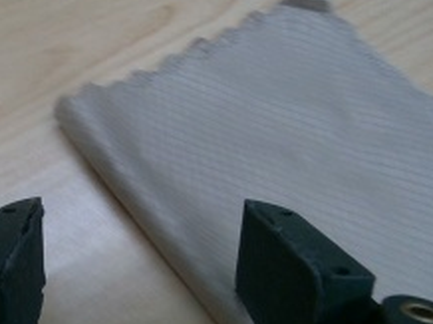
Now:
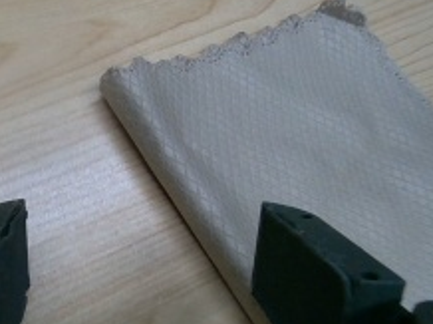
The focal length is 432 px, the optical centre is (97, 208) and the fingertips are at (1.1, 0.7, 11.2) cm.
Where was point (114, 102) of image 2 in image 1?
[69, 129]
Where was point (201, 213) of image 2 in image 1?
[162, 226]
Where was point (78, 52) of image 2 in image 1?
[37, 83]
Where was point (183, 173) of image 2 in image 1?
[139, 189]
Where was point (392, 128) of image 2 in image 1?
[367, 111]
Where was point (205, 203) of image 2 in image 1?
[164, 215]
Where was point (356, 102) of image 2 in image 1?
[326, 90]
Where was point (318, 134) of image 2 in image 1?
[286, 128]
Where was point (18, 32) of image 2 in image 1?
out of view
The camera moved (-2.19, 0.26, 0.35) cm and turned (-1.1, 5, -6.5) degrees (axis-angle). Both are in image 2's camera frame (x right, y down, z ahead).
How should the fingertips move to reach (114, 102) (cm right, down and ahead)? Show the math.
Same point in image 1: (69, 129)
Lens distortion: small
With the camera's turn undone = (69, 129) rotated by (1.1, -5, 6.5) degrees = (40, 115)
Disparity in x = 40 - 114 = -74 px
Pixels from centre = 40 - 97 = -57 px
Depth = (focal length * move right - pixels from centre * move ahead) / disparity = (432 * (-2.19) - (-57) * 0.35) / (-74) = (-946.08 - (-19.95)) / (-74) = -926.13 / (-74) = 12.5 cm
Right of the camera = (x - centre x) * depth / focal length = (114 - 97) * 12.5 / 432 = 0.5 cm
Down from the camera = (y - centre y) * depth / focal length = (102 - 208) * 12.5 / 432 = -3.1 cm
From the fingertips = (right, down, depth) - fingertips = (0.5, -3.1, 12.5) - (1.1, 0.7, 11.2) = (-0.6, -3.8, 1.3) cm
Between the fingers? no
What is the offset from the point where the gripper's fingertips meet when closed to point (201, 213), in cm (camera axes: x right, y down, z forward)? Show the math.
Same point in image 1: (162, 226)
Lens distortion: small
With the camera's turn undone = (162, 226) rotated by (1.1, -5, 6.5) degrees = (122, 223)
Disparity in x = 122 - 201 = -79 px
Pixels from centre = 122 - 97 = 25 px
Depth = (focal length * move right - pixels from centre * move ahead) / disparity = (432 * (-2.19) - 25 * 0.35) / (-79) = (-946.08 - 8.75) / (-79) = -954.83 / (-79) = 12.1 cm
Right of the camera = (x - centre x) * depth / focal length = (201 - 97) * 12.1 / 432 = 2.9 cm
Down from the camera = (y - centre y) * depth / focal length = (213 - 208) * 12.1 / 432 = 0.1 cm
From the fingertips = (right, down, depth) - fingertips = (2.9, 0.1, 12.1) - (1.1, 0.7, 11.2) = (1.8, -0.6, 0.9) cm
Between the fingers? maybe
